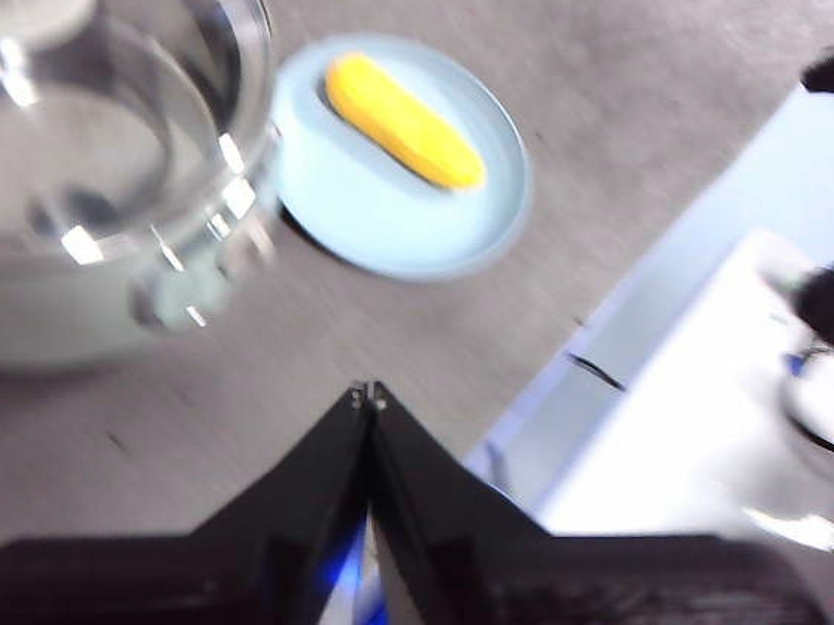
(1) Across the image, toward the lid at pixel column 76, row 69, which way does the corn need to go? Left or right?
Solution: left
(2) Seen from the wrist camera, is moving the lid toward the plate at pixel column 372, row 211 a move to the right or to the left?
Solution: right
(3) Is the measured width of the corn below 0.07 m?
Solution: yes
